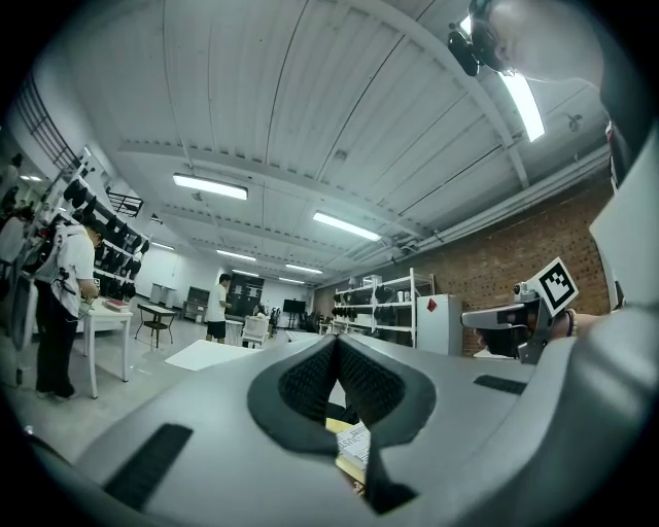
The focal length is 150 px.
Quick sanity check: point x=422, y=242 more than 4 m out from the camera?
no

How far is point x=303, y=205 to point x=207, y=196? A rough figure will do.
1.9 m

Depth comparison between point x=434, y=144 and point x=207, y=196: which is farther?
point x=207, y=196

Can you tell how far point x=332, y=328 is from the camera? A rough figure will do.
4.7 m

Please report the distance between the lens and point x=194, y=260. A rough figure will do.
4.3 m

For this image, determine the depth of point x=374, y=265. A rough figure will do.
4.5 m

